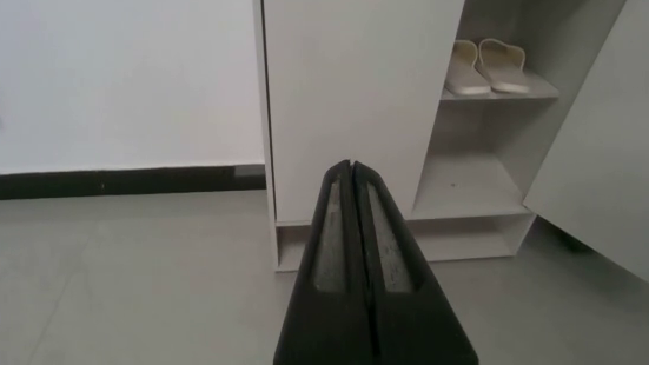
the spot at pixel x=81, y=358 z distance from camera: 625 millimeters
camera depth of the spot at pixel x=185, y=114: 799 millimeters
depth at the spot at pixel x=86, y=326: 660 millimeters
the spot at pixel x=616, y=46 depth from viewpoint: 526 millimeters
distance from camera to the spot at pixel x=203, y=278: 742 millimeters
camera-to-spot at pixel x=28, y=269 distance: 748 millimeters
